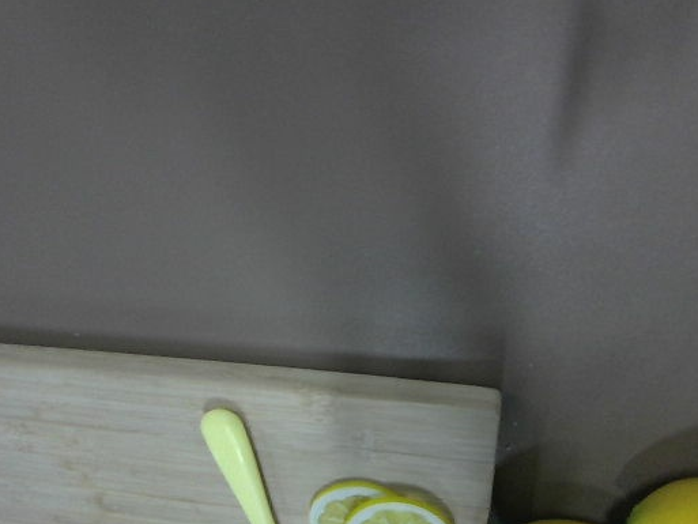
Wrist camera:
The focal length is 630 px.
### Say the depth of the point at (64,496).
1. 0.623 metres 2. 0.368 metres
2.

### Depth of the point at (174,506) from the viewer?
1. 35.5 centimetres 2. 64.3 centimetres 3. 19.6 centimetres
1.

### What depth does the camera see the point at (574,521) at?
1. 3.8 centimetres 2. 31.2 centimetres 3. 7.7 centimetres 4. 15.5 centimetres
2.

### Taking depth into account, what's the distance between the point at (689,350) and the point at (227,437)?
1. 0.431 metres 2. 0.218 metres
2.

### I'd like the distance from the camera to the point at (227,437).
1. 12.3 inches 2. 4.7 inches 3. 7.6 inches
1.

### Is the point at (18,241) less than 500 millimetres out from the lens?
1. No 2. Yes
2.

